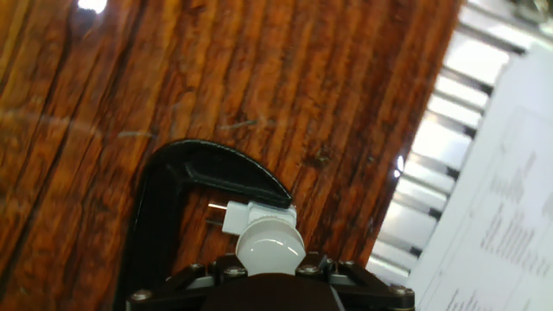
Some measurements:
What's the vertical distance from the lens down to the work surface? 358 millimeters
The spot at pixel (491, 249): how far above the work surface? 0 millimeters
